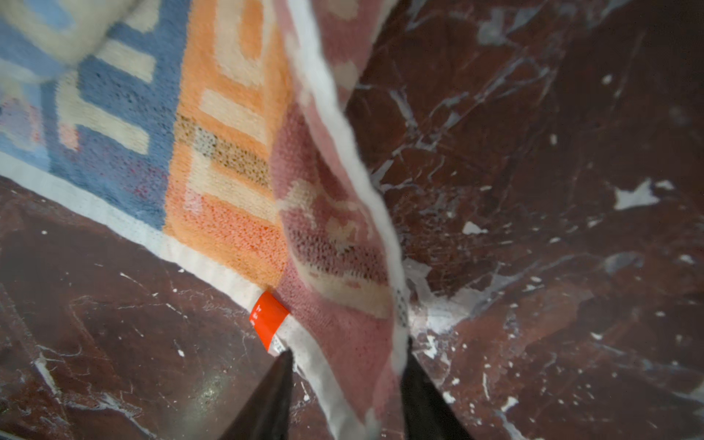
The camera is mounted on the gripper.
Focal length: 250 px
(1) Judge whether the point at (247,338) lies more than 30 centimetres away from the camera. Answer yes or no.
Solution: No
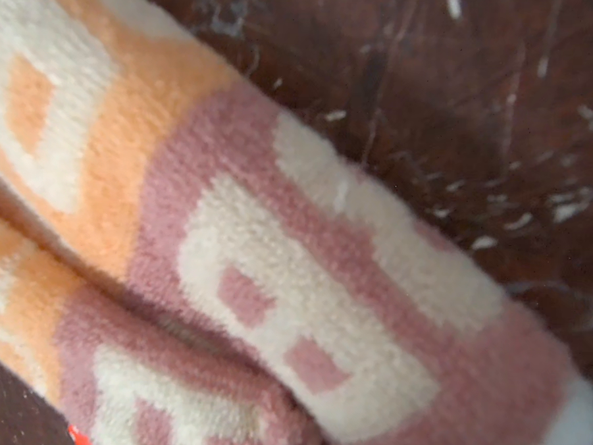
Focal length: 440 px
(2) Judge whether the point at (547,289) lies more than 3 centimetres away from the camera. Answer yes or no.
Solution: Yes
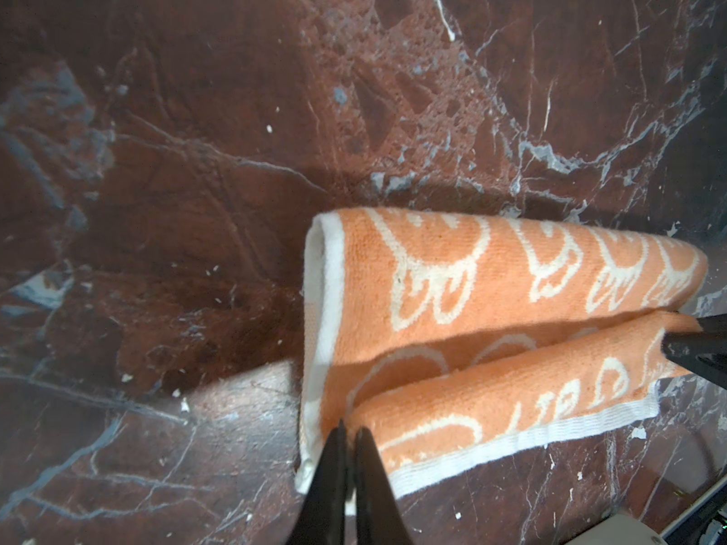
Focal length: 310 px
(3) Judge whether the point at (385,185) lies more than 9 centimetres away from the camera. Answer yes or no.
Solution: Yes
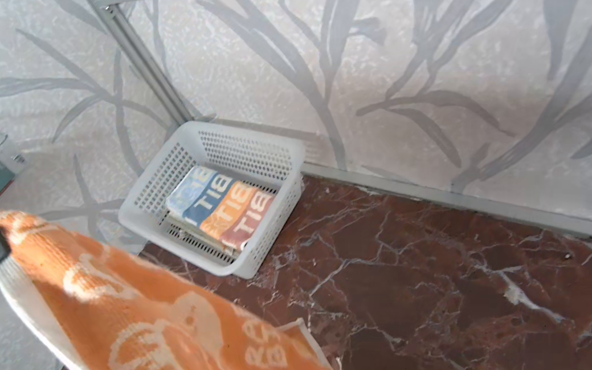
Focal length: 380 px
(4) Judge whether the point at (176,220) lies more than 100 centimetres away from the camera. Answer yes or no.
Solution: No
